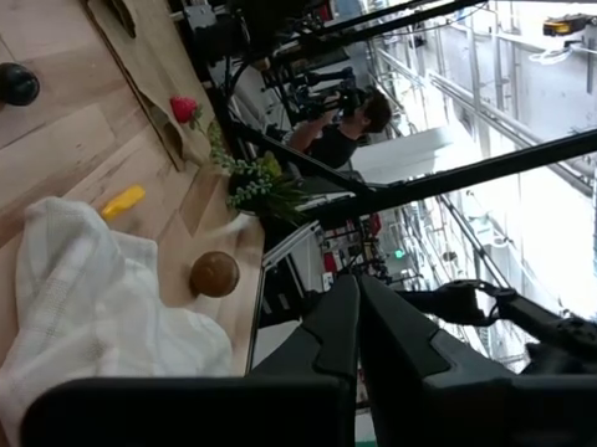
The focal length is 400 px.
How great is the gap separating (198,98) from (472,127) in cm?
406.1

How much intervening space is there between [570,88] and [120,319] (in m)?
3.534

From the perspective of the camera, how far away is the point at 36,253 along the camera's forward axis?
0.240 meters

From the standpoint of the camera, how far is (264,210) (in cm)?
67.6

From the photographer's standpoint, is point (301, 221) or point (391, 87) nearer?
point (301, 221)

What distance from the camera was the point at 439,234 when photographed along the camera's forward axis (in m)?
4.287

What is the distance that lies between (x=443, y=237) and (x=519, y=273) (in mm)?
833

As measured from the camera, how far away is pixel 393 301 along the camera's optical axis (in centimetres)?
8.6

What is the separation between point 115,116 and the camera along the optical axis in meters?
0.397

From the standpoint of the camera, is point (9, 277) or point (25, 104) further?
point (25, 104)

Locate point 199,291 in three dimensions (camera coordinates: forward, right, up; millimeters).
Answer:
(458, -109, -76)

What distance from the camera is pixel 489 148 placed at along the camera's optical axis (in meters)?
3.909

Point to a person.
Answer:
[343, 124]

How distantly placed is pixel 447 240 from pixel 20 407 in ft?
14.534

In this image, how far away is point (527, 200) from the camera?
3532 millimetres

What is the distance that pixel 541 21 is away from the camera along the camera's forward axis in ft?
9.321

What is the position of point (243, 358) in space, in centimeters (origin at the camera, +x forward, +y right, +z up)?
(53.9, -7.2, -17.9)

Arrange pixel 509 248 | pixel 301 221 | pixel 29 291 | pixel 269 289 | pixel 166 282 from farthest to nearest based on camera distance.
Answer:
pixel 509 248 > pixel 269 289 > pixel 301 221 > pixel 166 282 > pixel 29 291
